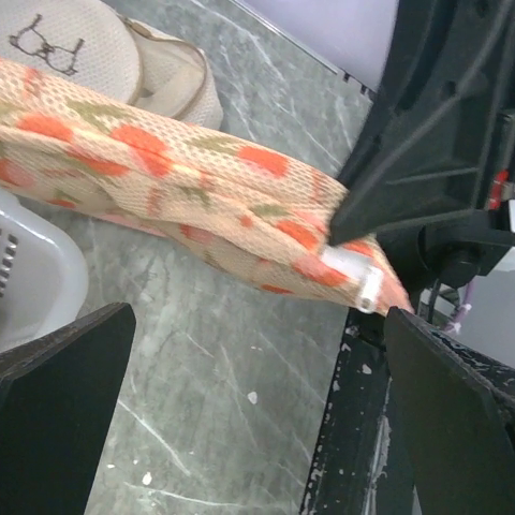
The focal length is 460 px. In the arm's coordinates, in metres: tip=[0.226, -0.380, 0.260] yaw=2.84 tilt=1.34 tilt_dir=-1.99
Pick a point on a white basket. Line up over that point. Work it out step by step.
White basket: at (23, 273)
Going straight down, the gripper lands at: (122, 404)
Gap right in the picture ≈ -0.082 m
Gap up in the picture ≈ 0.067 m
Picture right, in the arm's axes = (cos(yaw), sin(yaw)) = (cos(2.84), sin(2.84)) = (-0.955, 0.297)
Picture up, in the arm's axes = (-sin(yaw), cos(yaw)) = (-0.297, -0.955)
Move = gap right × picture right + gap up × picture up = -0.082 × (-0.955, 0.297) + 0.067 × (-0.297, -0.955) = (0.058, -0.088) m
New position = tip + move = (0.226, -0.380) + (0.058, -0.088) = (0.284, -0.468) m
Distance to move = √(0.058² + (-0.088)²) = 0.105 m
Lined up before the move (within 0.02 m)? 0.105 ≥ 0.02, so no
